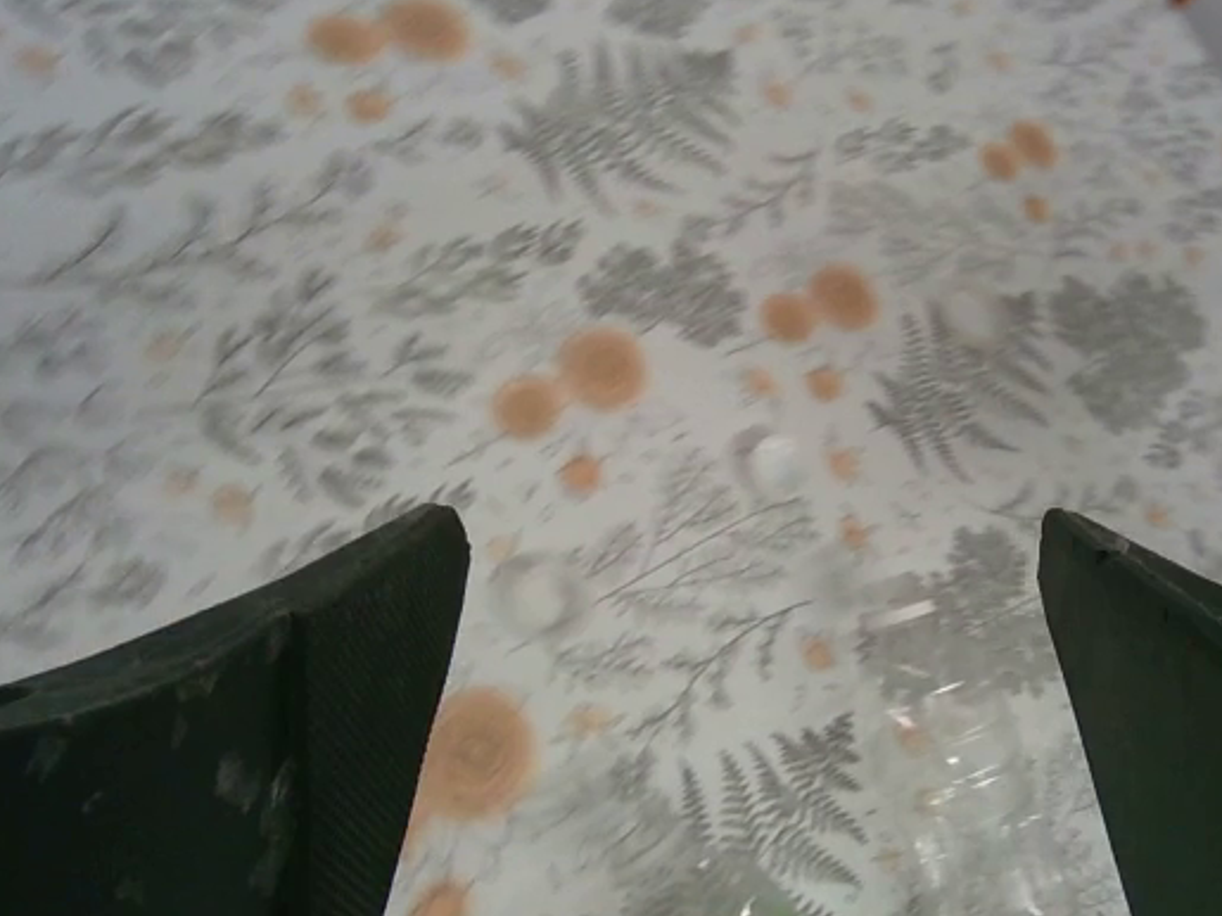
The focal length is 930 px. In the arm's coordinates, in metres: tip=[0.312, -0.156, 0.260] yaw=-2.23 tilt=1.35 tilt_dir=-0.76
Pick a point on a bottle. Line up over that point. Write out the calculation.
Bottle: at (957, 777)
Going straight down, the gripper lands at: (501, 720)
Gap right in the image ≈ 0.210 m
Gap up in the image ≈ -0.012 m
Image right, in the arm's axes = (cos(yaw), sin(yaw)) = (cos(-2.23), sin(-2.23)) = (-0.612, -0.790)
Image up, in the arm's axes = (-sin(yaw), cos(yaw)) = (0.790, -0.612)
Move = gap right · image right + gap up · image up = 0.210 · (-0.612, -0.790) + (-0.012) · (0.790, -0.612) = (-0.138, -0.159) m
Target = tip + move = (0.312, -0.156) + (-0.138, -0.159) = (0.174, -0.315) m
Length of the move = √((-0.138)² + (-0.159)²) = 0.211 m
Lined up before the move (within 0.02 m)? 0.211 ≥ 0.02, so no
